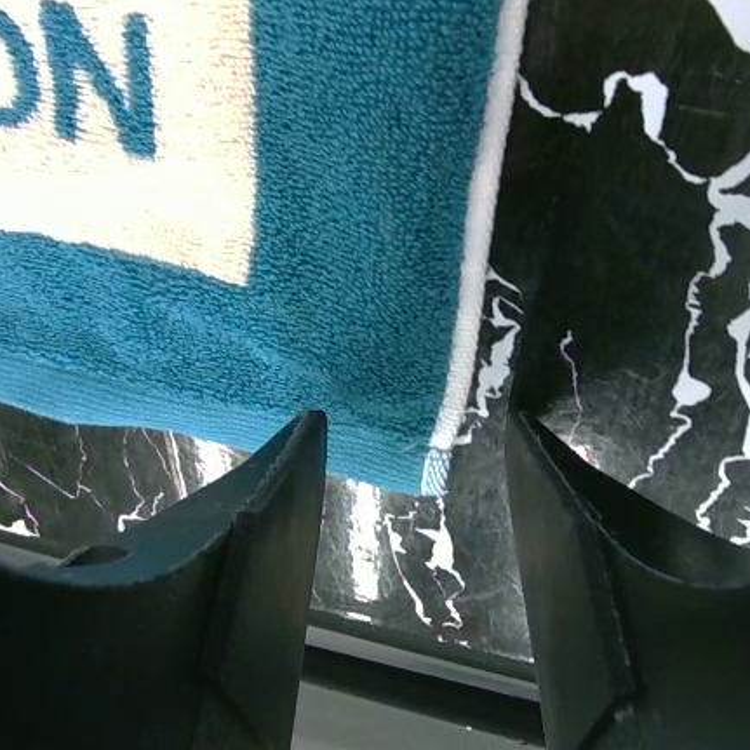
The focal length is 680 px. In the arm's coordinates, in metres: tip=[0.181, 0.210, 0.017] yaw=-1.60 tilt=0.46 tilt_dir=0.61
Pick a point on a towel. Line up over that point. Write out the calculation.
Towel: pixel (181, 157)
Spot straight below the gripper: (422, 413)
Gap right in the picture ≈ -0.051 m
Gap up in the picture ≈ 0.055 m
Picture right, in the arm's axes = (cos(yaw), sin(yaw)) = (cos(-1.60), sin(-1.60)) = (-0.029, -1.000)
Picture up, in the arm's axes = (-sin(yaw), cos(yaw)) = (1.000, -0.029)
Move = gap right * picture right + gap up * picture up = -0.051 * (-0.029, -1.000) + 0.055 * (1.000, -0.029) = (0.056, 0.049) m
Target = tip + move = (0.181, 0.210) + (0.056, 0.049) = (0.237, 0.259) m
Length of the move = sqrt(0.056^2 + 0.049^2) = 0.074 m
Already lined up (within 0.02 m)? 0.074 >= 0.02, so no
